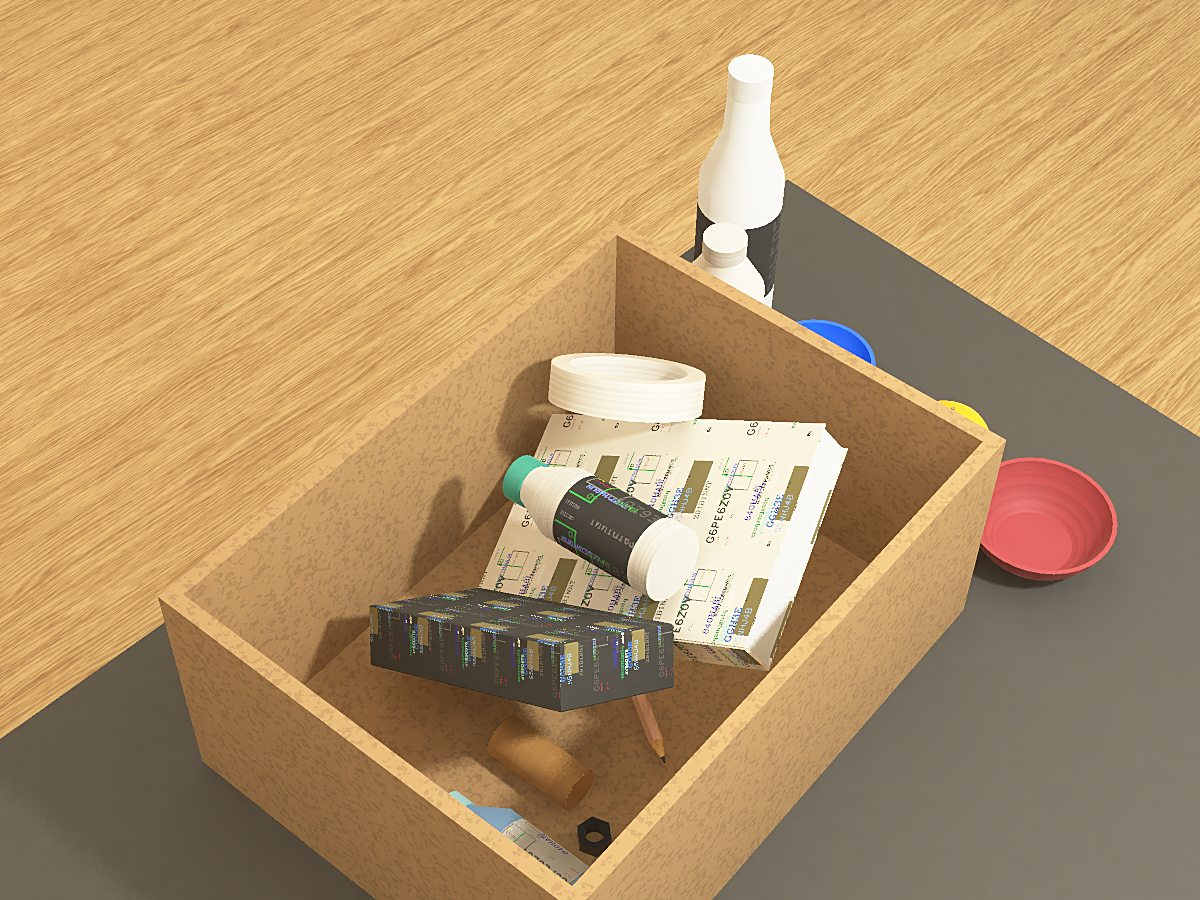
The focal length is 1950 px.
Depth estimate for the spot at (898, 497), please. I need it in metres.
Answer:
1.24 metres
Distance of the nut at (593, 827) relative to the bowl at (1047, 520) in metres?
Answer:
0.39 metres
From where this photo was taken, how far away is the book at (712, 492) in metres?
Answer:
1.18 metres
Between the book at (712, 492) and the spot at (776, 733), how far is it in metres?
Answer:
0.17 metres
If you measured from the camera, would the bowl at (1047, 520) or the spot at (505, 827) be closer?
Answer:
the spot at (505, 827)
